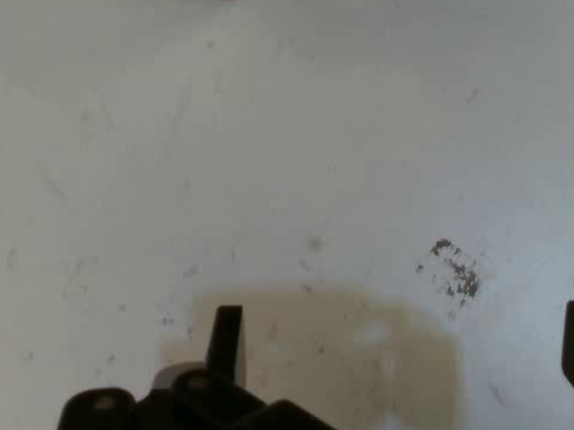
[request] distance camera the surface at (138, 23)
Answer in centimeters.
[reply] 46.3 centimeters
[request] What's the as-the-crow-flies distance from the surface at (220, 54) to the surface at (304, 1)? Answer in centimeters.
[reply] 6.2 centimeters
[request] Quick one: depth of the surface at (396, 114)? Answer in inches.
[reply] 16.8 inches
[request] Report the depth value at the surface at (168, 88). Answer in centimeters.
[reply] 45.5 centimeters
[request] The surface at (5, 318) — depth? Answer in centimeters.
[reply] 45.7 centimeters
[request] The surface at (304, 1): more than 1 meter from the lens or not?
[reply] No
